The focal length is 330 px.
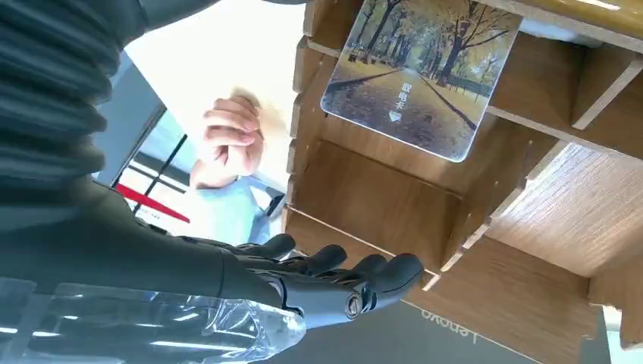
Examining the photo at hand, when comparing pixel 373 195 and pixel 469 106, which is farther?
pixel 373 195

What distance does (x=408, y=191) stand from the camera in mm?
217

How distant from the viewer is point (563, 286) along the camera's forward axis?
0.22 meters

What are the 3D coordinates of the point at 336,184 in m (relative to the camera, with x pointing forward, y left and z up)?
(0.221, -0.009, 0.000)

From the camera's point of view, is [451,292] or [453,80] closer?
[453,80]

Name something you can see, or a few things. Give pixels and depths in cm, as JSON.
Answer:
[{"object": "card", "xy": [421, 76], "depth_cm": 13.1}]

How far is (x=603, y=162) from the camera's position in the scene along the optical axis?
0.16 m

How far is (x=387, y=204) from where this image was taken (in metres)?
0.21

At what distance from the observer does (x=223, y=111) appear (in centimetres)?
37.2

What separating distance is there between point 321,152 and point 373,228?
0.211ft

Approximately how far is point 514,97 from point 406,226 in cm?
10.3

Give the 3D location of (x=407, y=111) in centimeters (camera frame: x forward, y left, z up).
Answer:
(13.1, -3.4, 2.9)

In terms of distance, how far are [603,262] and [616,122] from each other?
0.12m

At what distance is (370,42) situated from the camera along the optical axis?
136mm

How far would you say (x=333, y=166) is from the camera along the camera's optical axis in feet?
0.74

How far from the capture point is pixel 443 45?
13.1 cm

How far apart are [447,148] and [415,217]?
9.1 cm

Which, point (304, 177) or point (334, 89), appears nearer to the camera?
point (334, 89)
